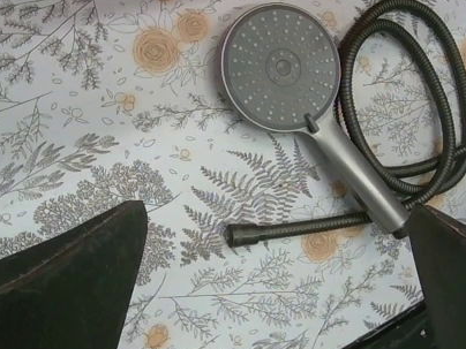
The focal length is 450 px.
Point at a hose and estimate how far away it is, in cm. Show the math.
Location: (450, 166)
Opposite edges: (362, 14), (453, 187)
Apparent size = sqrt((453 - 362)^2 + (187 - 14)^2) = 195 px
Real size ≈ 21.3 cm
Distance = focal length * real size / apparent size = 450 * 21.3 / 195 = 49.2 cm
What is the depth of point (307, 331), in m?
0.446
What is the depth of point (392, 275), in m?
0.487
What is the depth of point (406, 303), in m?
0.493
